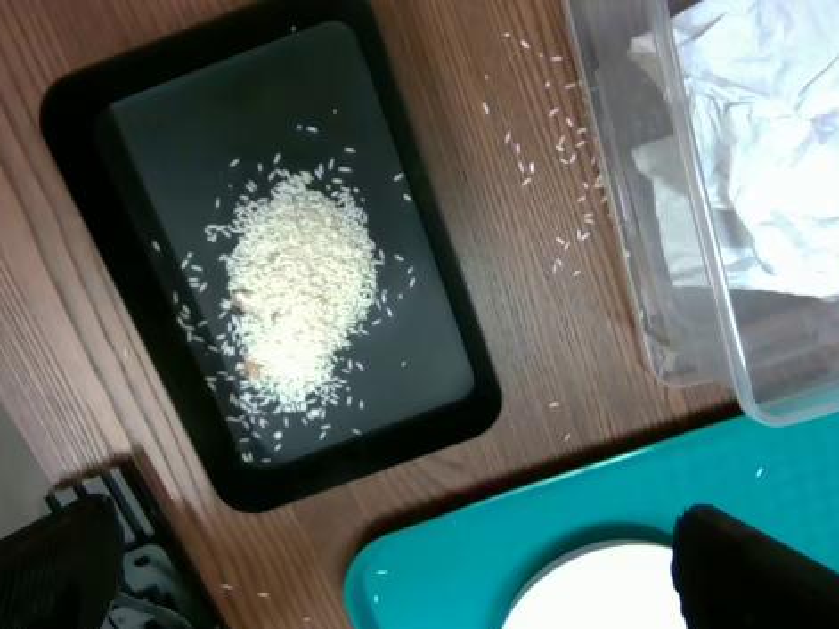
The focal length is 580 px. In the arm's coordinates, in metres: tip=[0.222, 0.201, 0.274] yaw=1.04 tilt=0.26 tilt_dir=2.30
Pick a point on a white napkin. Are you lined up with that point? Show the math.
White napkin: pixel (809, 193)
Going straight down, the gripper lands at: (365, 283)
Error right in the image ≈ 0.252 m
Error up in the image ≈ 0.058 m
Image right, in the arm's axes = (cos(yaw), sin(yaw)) = (cos(1.04), sin(1.04)) = (0.506, 0.862)
Image up, in the arm's axes = (-sin(yaw), cos(yaw)) = (-0.862, 0.506)
Move = error right × image right + error up × image up = 0.252 × (0.506, 0.862) + 0.058 × (-0.862, 0.506) = (0.078, 0.247) m
Target = tip + move = (0.222, 0.201) + (0.078, 0.247) = (0.300, 0.448) m
Distance to move = √(0.078² + 0.247²) = 0.259 m
Lined up (within 0.02 m)? 0.259 ≥ 0.02, so no
